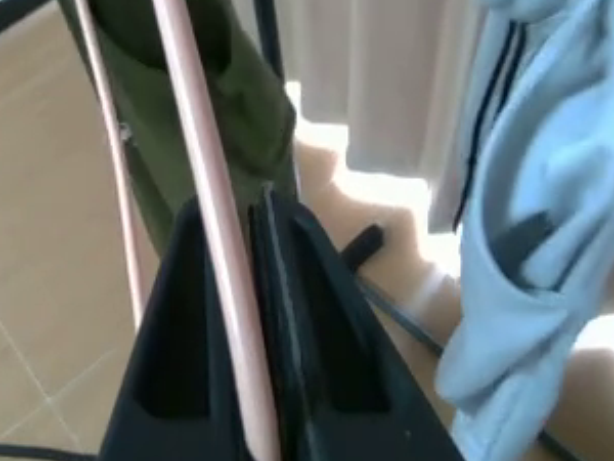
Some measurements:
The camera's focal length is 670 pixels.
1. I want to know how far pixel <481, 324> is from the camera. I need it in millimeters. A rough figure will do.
374 mm.
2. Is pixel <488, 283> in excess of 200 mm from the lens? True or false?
True.
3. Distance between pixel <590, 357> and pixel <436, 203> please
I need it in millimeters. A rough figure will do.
341 mm.
